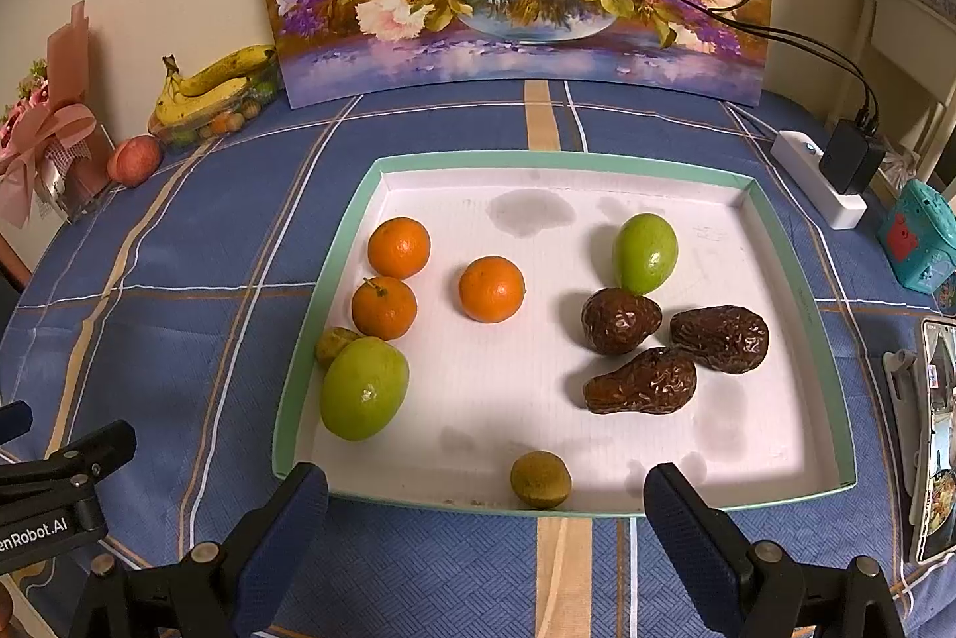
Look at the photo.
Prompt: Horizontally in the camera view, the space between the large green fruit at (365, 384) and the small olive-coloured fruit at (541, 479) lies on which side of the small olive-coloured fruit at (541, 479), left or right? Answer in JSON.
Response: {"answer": "left"}

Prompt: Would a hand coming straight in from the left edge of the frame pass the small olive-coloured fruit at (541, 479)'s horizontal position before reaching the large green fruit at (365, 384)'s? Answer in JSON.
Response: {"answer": "no"}

